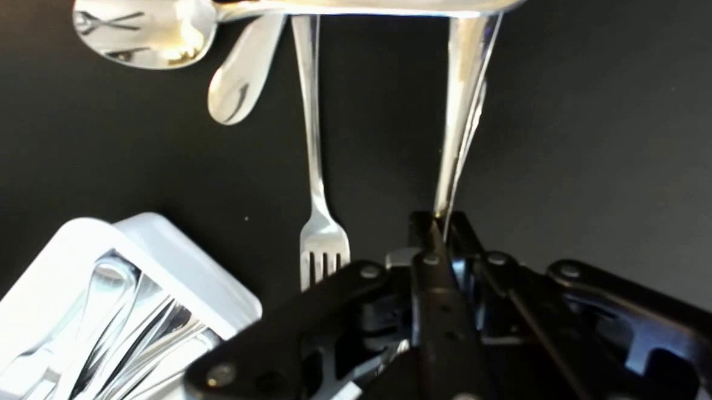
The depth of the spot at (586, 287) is 4.5in.
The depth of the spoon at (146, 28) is 6.6in.
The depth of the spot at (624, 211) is 7.4in.
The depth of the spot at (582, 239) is 7.7in.
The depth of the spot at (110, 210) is 8.9in.
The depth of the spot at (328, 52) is 7.1in.
